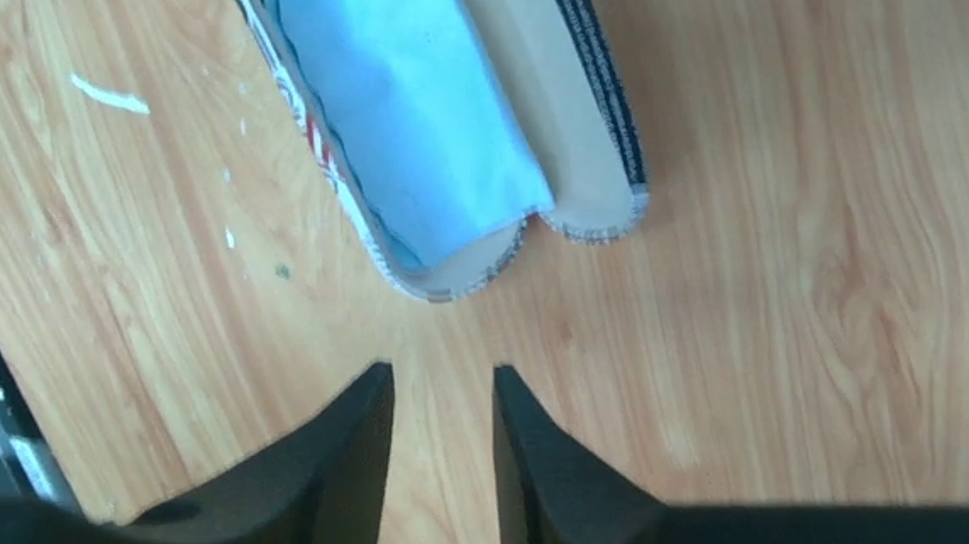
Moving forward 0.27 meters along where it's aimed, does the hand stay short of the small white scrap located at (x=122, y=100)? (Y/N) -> N.
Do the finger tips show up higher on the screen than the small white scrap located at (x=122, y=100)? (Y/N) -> N.
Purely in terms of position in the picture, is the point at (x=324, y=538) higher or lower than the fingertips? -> Lower.
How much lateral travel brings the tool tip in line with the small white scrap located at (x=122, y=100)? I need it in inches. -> Left by 5.1 inches.
